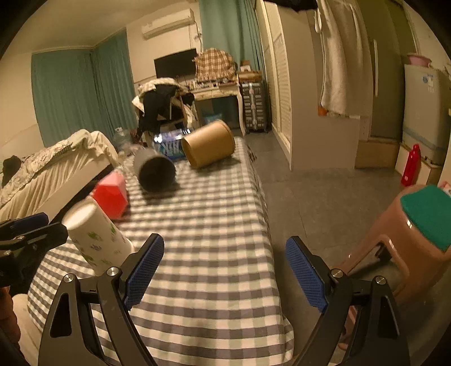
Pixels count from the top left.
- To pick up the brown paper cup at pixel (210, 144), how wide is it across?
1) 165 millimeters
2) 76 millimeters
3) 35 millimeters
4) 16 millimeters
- 2) 76 millimeters
